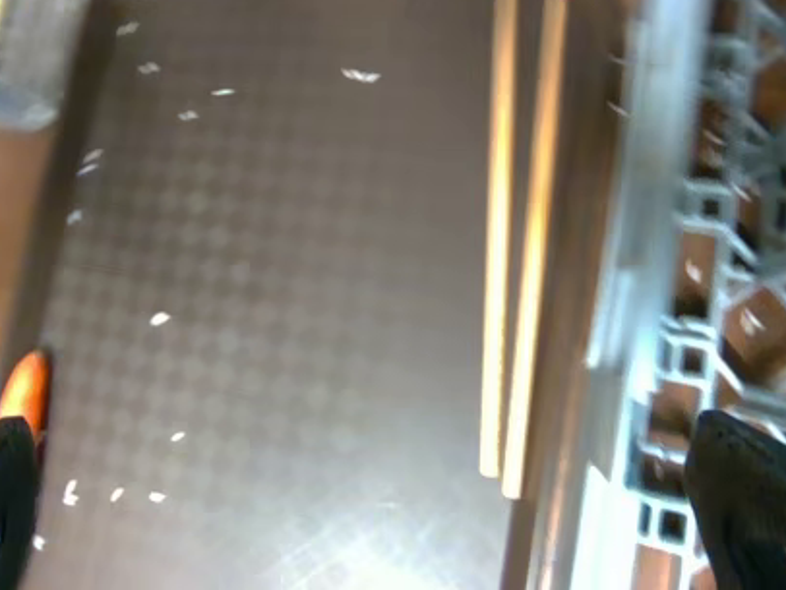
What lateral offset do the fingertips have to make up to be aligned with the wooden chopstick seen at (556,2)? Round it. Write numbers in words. Right by nine centimetres
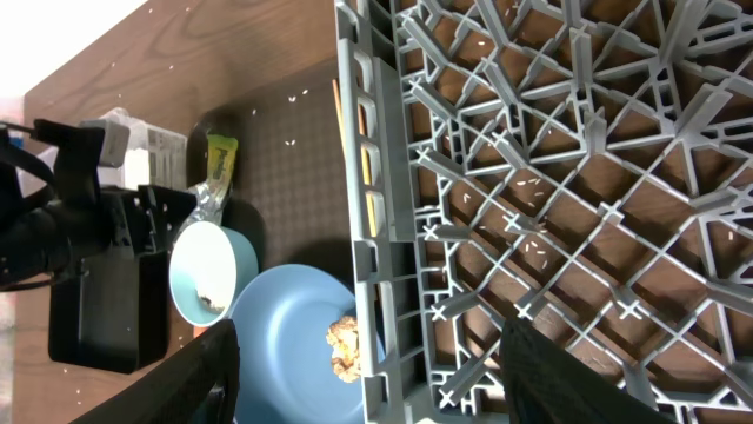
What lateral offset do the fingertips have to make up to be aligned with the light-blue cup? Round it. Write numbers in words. Left by twenty centimetres
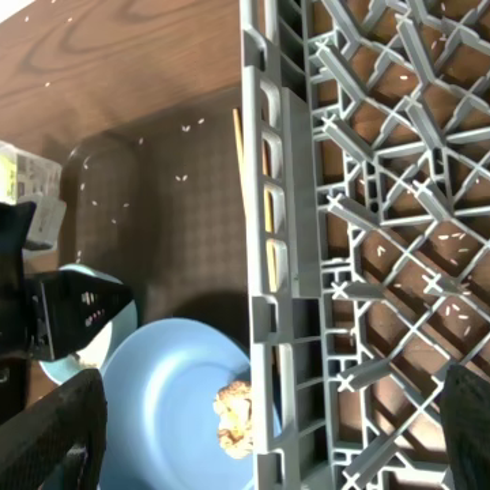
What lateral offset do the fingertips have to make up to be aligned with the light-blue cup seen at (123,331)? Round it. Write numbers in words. Left by fifteen centimetres
